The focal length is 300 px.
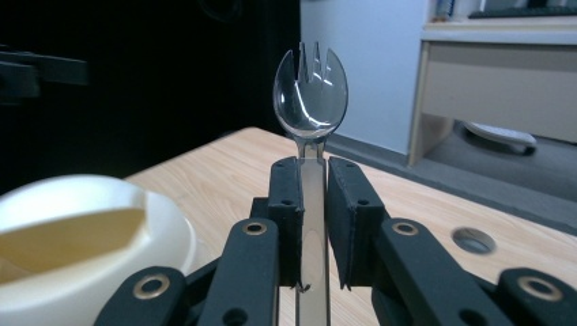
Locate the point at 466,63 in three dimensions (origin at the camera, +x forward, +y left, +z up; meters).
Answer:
(1.262, -0.765, 0.429)

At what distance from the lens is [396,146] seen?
1.639m

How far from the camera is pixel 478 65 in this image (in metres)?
1.234

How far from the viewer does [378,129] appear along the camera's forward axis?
168.3 centimetres

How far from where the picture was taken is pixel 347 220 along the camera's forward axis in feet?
0.249

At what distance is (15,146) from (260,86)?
108.0 centimetres

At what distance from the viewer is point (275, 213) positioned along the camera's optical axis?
7.5cm

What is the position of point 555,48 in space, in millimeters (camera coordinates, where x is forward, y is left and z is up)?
(1046, -952, 408)

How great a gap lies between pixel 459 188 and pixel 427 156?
326 mm

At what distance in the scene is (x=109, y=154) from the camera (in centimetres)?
120.1

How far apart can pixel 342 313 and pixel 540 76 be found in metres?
1.291

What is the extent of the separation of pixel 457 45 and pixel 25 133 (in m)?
1.681

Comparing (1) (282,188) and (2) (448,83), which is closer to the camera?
(1) (282,188)

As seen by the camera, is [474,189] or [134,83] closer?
[134,83]

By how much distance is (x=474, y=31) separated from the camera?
1186mm

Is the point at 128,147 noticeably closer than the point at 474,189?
Yes

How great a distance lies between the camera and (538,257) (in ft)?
1.123

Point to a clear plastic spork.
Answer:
(310,95)
